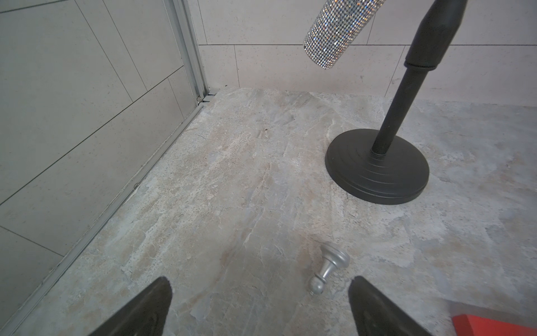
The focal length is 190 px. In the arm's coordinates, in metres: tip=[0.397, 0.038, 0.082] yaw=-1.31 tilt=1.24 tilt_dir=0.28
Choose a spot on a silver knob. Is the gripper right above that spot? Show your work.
Silver knob: at (329, 269)
Where the gripper would land: (266, 313)
Offset right in the image ~ 0.052 m
Offset up in the image ~ 0.024 m
Image right, in the arm's axes = (cos(yaw), sin(yaw)) = (cos(-1.31), sin(-1.31)) = (0.258, -0.966)
Image up, in the arm's axes = (-sin(yaw), cos(yaw)) = (0.966, 0.258)
Move = offset right * image right + offset up * image up = 0.052 * (0.258, -0.966) + 0.024 * (0.966, 0.258) = (0.037, -0.044) m
New position = tip + move = (0.397, 0.038) + (0.037, -0.044) = (0.434, -0.006) m
Length of the move = sqrt(0.037**2 + (-0.044)**2) = 0.057 m
Lined up (within 0.02 m)? 0.057 >= 0.02, so no
